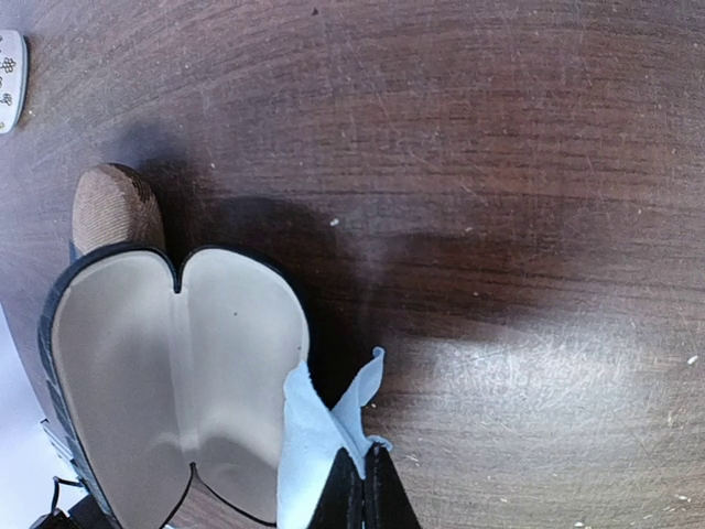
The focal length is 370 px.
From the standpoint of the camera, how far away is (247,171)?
12.8 cm

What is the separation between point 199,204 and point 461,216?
0.101 metres

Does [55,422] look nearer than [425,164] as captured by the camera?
No

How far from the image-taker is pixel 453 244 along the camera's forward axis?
0.356ft

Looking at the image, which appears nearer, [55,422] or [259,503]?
[259,503]

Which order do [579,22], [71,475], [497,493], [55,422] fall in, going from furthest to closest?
[71,475] → [55,422] → [497,493] → [579,22]

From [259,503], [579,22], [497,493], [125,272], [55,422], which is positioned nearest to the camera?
[579,22]

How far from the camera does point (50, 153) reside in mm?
186

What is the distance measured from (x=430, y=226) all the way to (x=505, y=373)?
2.14 inches

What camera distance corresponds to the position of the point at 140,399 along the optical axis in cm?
12.8

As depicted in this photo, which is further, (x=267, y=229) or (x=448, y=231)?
(x=267, y=229)

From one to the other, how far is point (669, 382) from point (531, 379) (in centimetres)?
5.2

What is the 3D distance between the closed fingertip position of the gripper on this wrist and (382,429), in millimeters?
49

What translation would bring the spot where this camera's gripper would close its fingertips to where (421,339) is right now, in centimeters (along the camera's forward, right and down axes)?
(2.9, 1.9, -2.9)

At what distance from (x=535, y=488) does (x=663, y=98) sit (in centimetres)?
14.6

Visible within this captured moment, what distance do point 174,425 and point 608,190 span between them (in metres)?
0.199

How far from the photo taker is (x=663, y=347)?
90mm

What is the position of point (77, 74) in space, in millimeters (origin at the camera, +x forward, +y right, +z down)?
(156, -163, -109)

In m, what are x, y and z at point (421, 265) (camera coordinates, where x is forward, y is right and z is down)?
(0.114, 0.020, 0.001)

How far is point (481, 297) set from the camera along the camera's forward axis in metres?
0.109

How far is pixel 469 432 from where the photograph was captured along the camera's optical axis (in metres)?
0.125

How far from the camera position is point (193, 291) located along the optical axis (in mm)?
131

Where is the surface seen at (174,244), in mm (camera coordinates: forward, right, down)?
(154, -82, -8)

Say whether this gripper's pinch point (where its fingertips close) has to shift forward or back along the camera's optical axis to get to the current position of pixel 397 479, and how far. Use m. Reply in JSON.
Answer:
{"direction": "back", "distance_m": 0.019}

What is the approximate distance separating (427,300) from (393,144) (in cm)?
4.9

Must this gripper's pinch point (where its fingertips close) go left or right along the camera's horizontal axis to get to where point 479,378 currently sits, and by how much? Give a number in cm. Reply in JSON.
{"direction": "right", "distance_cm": 3.9}

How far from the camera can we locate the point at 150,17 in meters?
0.127
